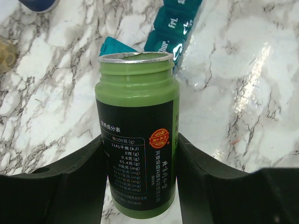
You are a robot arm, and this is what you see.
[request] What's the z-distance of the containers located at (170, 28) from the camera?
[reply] I'd say 7.6 in.
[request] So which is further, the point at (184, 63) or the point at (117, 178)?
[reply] the point at (184, 63)
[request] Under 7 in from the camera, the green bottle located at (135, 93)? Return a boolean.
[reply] True
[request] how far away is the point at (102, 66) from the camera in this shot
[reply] I'd say 3.7 in.
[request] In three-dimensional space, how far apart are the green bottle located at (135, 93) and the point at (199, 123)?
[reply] Around 5.4 in, point to point.
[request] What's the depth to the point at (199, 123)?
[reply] Looks like 8.2 in.
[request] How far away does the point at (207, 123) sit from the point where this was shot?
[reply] It's about 8.2 in away.
